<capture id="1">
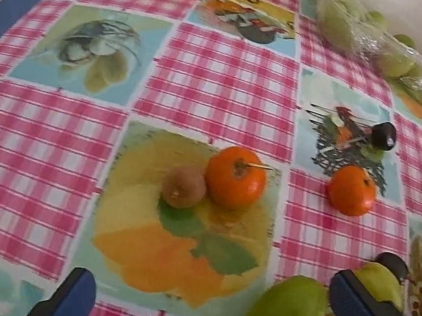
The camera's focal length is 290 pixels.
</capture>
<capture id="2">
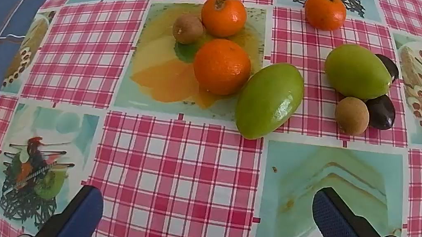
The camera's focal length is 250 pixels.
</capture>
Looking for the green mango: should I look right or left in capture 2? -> Right.
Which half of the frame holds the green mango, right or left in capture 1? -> Right.
